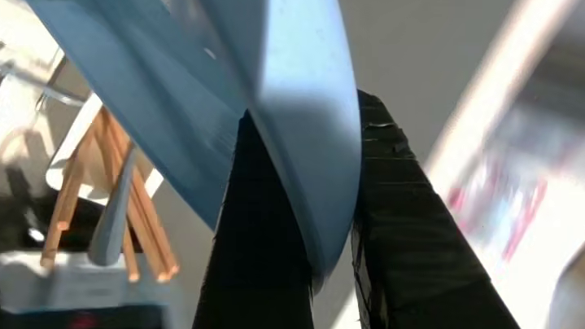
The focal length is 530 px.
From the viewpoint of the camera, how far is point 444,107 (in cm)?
23.2

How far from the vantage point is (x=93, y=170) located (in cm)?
35.7

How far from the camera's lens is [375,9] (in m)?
0.303

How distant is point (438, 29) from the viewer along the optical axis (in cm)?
25.3

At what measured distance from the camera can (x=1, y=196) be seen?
0.925 metres

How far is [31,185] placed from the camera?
37.03 inches

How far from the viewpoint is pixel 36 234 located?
0.774 m

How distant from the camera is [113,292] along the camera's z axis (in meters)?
0.807
